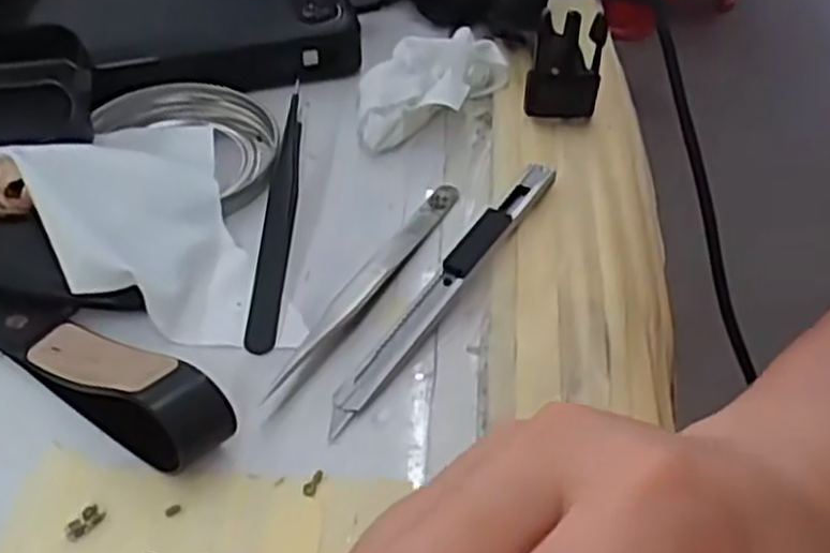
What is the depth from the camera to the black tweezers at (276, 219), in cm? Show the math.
Edges: (298, 87), (255, 354)
Physical span across the line of sight ≈ 10.1 cm
Span in the image = √((298 - 255)² + (354 - 87)²) = 270 px
Focal length ≈ 860 px
Depth = focal length × physical span / span in the image = 860 × 10.1 / 270 = 32.2 cm
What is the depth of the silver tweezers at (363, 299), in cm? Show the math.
Edges: (451, 185), (261, 407)
Physical span across the line of sight ≈ 10.2 cm
Span in the image = √((451 - 261)² + (407 - 185)²) = 292 px
Depth = focal length × physical span / span in the image = 860 × 10.2 / 292 = 30.0 cm
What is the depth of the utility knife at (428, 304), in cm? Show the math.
Edges: (543, 166), (328, 431)
Physical span across the line of sight ≈ 11.8 cm
Span in the image = √((543 - 328)² + (431 - 166)²) = 341 px
Depth = focal length × physical span / span in the image = 860 × 11.8 / 341 = 29.8 cm
